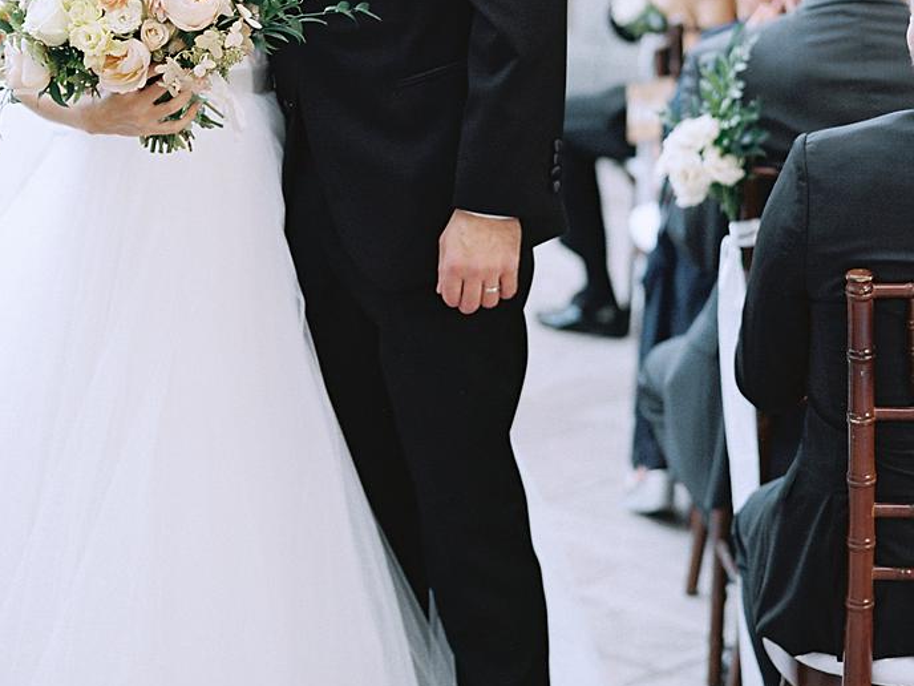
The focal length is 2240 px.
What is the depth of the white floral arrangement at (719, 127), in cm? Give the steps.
Endpoints: (751, 43), (677, 205)
Physical span ≈ 30.6 cm
Span in the image = √((751 - 677)² + (205 - 43)²) = 178 px
Distance from the camera = focal length × physical span / span in the image = 2240 × 30.6 / 178 = 385.1 cm
